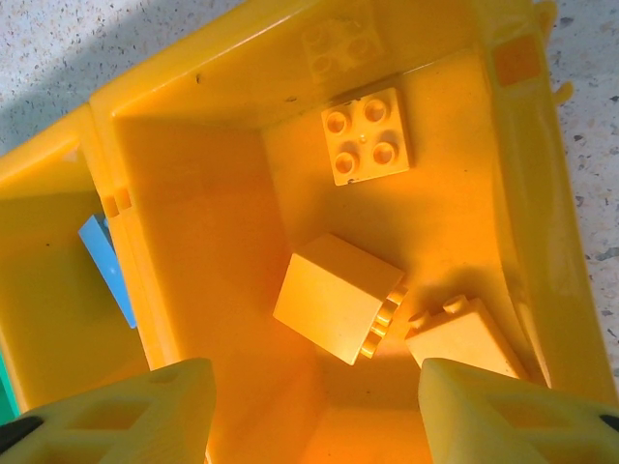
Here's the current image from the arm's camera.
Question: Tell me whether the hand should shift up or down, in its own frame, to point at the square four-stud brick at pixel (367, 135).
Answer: up

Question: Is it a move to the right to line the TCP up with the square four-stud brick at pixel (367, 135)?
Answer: Yes

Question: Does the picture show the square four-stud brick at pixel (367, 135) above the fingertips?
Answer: Yes

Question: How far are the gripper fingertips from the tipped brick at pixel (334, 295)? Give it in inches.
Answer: 2.0

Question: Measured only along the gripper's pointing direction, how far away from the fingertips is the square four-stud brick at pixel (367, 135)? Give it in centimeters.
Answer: 8.1

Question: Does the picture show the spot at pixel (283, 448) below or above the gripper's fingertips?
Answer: Below

